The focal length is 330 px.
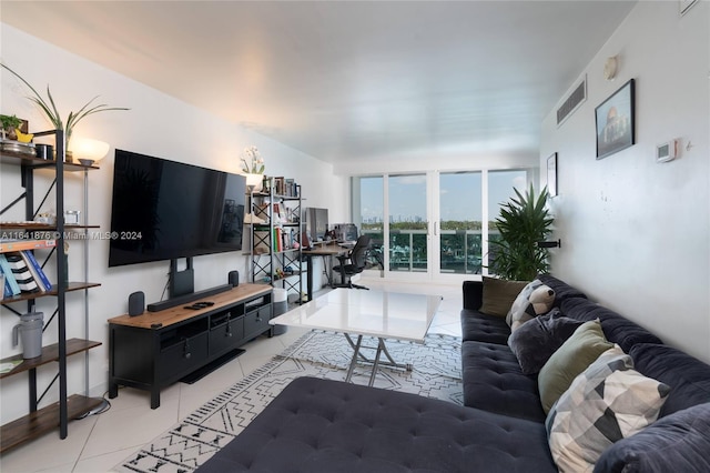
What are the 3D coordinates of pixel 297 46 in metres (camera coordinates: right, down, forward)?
(-0.39, -1.28, 2.21)

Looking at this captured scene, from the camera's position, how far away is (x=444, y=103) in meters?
3.35

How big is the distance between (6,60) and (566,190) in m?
4.22

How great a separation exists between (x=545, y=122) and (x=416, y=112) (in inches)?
60.8

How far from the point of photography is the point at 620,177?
2.02m

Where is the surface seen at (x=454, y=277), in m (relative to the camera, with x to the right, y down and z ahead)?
(1.95, 0.80, 6.44)

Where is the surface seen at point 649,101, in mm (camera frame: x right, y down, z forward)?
(1533, -702, 1705)

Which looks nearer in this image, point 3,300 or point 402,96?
point 3,300

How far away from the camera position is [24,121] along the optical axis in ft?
6.52

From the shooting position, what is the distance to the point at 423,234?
658cm

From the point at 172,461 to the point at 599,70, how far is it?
12.0 ft

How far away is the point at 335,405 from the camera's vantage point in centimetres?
149

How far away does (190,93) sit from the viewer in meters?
2.99

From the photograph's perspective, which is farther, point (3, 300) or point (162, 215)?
point (162, 215)

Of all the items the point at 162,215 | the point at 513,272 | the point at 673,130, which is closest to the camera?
the point at 673,130

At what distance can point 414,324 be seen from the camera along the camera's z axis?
227cm

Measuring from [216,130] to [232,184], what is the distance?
67 cm

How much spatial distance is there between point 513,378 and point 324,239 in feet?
15.5

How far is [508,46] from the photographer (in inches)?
88.7

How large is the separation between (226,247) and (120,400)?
162 cm

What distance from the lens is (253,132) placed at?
4.24 m

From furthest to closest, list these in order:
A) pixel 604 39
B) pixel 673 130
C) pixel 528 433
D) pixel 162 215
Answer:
pixel 162 215 → pixel 604 39 → pixel 673 130 → pixel 528 433
